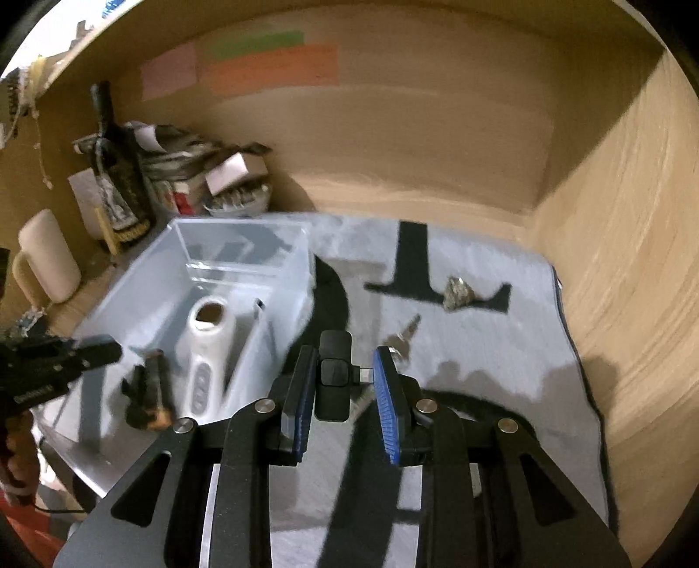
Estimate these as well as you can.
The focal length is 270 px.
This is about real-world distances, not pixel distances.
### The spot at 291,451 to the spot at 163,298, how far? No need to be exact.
My estimate is 260mm.

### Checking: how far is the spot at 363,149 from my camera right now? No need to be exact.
Roughly 352mm.

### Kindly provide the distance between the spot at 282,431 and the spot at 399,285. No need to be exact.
I get 238mm.

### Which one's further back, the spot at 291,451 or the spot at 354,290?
The spot at 354,290, it's more distant.

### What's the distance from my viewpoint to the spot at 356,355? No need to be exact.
227mm, roughly.

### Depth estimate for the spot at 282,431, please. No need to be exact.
Close to 70mm.

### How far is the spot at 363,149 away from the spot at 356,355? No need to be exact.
The distance is about 288mm.

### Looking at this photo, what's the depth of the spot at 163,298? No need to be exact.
Approximately 248mm.

